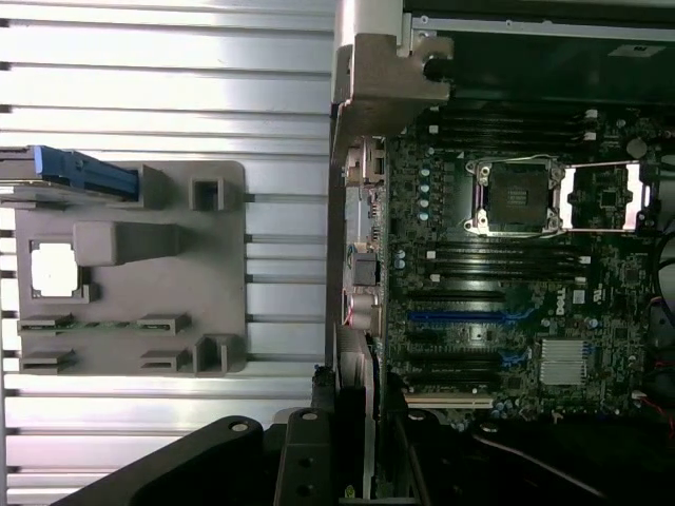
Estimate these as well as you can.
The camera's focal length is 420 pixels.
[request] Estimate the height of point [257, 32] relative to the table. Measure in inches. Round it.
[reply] 0 inches
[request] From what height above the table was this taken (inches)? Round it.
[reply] 16 inches
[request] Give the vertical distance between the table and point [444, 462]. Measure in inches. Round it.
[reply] 13 inches
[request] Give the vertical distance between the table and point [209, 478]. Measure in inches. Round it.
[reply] 13 inches
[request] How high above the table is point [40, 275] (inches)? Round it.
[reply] 1 inch
